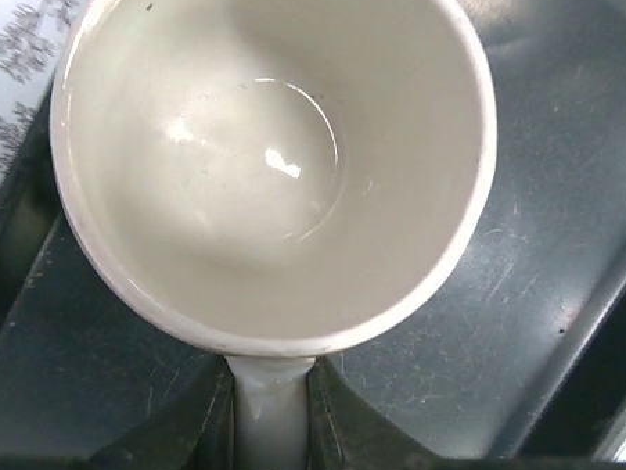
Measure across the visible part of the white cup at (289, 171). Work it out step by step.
Actual size ~ 8.5 cm
Endpoints: (109, 286), (481, 50)
Apparent size = sqrt((481 - 109)**2 + (286 - 50)**2) = 441 px
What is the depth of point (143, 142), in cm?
12.5
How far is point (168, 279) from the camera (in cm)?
11.2
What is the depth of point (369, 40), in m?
0.118
